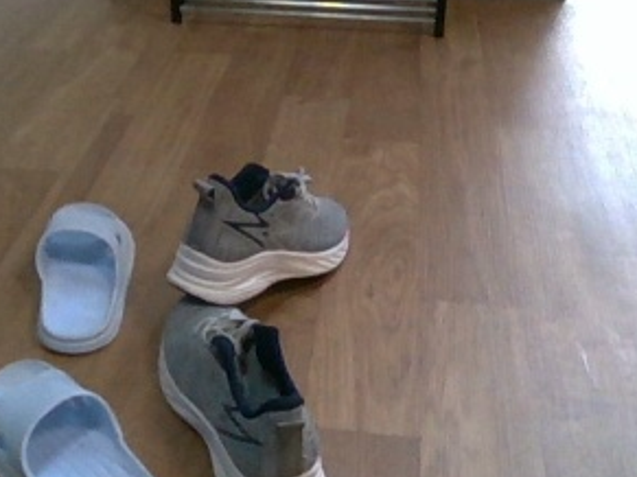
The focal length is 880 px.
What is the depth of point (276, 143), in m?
1.215
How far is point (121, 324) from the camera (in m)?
0.874
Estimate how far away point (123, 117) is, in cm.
128.9
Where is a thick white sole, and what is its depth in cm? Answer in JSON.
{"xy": [215, 281], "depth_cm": 84.4}
